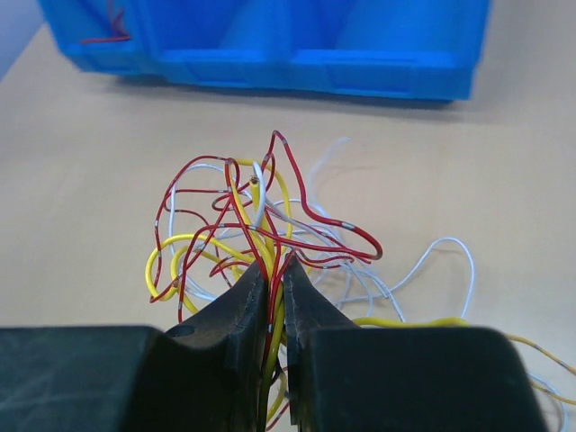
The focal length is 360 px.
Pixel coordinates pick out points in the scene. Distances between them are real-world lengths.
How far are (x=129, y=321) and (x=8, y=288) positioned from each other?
167 millimetres

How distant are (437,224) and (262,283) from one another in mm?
176

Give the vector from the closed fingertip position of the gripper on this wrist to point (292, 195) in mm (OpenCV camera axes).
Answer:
(7, -38, 150)

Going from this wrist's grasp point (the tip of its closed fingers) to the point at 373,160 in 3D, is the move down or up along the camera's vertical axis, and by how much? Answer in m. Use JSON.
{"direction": "up", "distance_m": 0.066}

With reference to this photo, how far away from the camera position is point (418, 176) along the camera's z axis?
0.270 meters

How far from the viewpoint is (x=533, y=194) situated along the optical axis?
237 mm

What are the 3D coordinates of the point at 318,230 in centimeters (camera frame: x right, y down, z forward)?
(2.1, 0.9, 26.8)

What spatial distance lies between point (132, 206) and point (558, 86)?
0.382 meters

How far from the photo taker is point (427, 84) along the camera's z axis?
0.260m

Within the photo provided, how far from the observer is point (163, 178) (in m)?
0.360

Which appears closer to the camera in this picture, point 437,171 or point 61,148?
point 437,171

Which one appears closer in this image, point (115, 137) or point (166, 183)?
point (166, 183)

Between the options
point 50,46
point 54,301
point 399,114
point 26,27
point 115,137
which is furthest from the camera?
point 26,27

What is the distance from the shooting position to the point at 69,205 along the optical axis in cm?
38.8

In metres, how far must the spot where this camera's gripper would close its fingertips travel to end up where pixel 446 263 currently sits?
0.141

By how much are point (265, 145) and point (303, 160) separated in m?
0.046

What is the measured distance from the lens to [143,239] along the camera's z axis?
0.332m

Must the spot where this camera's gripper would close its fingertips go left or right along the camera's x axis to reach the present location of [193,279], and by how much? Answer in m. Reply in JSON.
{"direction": "left", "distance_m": 0.075}

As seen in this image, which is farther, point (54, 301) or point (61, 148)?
point (61, 148)

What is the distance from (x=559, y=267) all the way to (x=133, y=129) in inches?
16.57

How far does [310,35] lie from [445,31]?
12.6 centimetres

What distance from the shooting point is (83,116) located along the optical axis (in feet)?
1.506

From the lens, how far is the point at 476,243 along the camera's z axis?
23.5 centimetres

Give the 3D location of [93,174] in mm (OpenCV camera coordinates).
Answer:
(-222, -50, 399)

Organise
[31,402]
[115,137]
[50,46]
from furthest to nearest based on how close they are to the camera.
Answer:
1. [50,46]
2. [115,137]
3. [31,402]

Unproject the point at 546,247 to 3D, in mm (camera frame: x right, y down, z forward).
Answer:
(161, 18, 220)

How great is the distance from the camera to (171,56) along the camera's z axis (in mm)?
354
